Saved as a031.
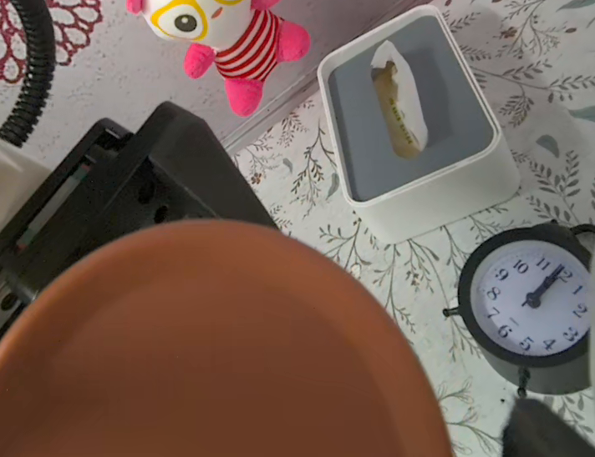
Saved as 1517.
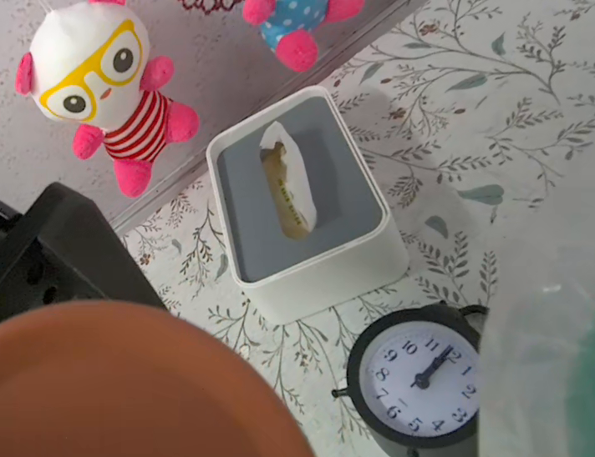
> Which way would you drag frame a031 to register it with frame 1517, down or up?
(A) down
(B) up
(A)
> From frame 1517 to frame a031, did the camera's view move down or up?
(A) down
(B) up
(A)
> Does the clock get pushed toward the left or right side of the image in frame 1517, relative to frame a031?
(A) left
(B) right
(A)
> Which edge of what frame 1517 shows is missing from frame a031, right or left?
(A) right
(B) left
(A)
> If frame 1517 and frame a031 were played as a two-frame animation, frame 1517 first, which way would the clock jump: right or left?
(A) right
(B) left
(A)
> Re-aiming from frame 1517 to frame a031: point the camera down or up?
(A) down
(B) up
(A)
